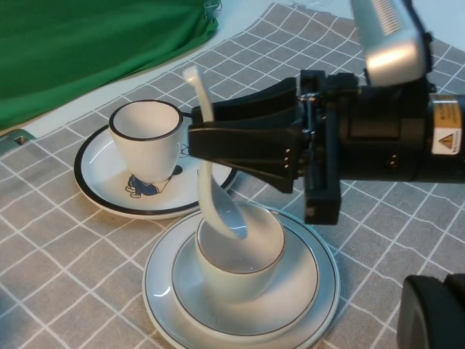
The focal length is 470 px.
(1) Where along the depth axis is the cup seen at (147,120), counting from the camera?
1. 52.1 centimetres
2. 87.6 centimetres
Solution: 1
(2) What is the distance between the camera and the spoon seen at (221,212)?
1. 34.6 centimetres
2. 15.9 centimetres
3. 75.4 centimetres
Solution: 1
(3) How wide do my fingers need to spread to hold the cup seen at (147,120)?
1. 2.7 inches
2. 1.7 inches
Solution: 1
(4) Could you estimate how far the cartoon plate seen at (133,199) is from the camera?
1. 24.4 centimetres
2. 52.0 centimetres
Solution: 2
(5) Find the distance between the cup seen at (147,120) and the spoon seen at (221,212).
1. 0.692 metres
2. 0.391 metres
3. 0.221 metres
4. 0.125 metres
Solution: 3
